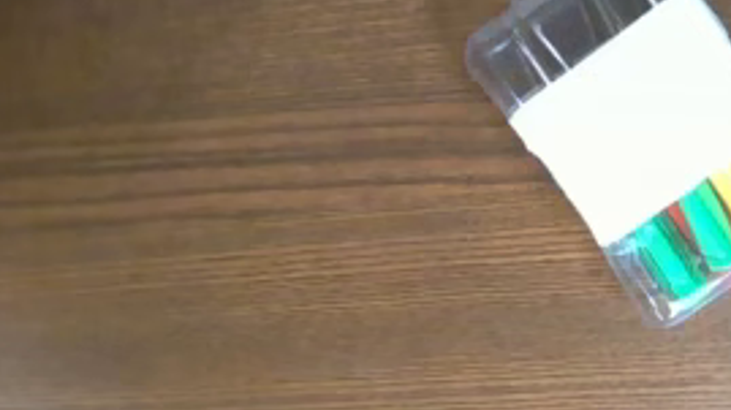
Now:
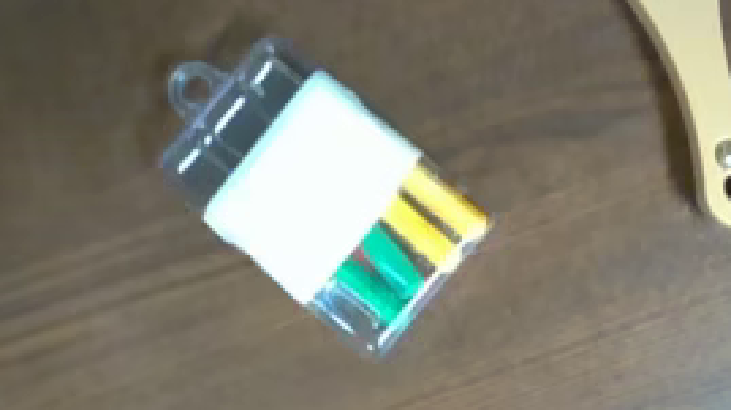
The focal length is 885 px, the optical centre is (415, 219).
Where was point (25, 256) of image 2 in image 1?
[269, 101]
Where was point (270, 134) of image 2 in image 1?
[610, 46]
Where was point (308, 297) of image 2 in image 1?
[608, 243]
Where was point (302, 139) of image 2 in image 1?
[649, 63]
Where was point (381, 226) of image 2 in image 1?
[708, 186]
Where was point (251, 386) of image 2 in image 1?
[488, 316]
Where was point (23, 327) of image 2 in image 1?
[246, 179]
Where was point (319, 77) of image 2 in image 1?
out of view
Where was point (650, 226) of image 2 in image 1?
out of view
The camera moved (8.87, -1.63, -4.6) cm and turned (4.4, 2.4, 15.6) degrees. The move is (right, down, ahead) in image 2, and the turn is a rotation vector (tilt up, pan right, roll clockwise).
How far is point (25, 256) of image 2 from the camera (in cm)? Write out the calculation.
Match in image 1: (269, 101)
Lens distortion: small
Corrected for the turn = (269, 101) rotated by (-4.4, -2.4, -15.6) degrees = (215, 217)
Disparity in x = 215 − 25 = 190 px
Pixels from centre = 215 − 415 = -200 px
Depth = (focal length × move right − pixels from centre × move ahead) ÷ disparity = (885 × 8.87 − (-200) × (-4.6)) ÷ 190 = (7849.95 − 920) ÷ 190 = 6929.95 ÷ 190 = 36.5 cm
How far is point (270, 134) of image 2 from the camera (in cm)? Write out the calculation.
Match in image 1: (610, 46)
Lens distortion: small
Corrected for the turn = (610, 46) rotated by (-4.4, -2.4, -15.6) degrees = (526, 76)
Disparity in x = 526 − 270 = 256 px
Pixels from centre = 526 − 415 = 111 px
Depth = (focal length × move right − pixels from centre × move ahead) ÷ disparity = (885 × 8.87 − 111 × (-4.6)) ÷ 256 = (7849.95 − (-510.6)) ÷ 256 = 8360.55 ÷ 256 = 32.7 cm
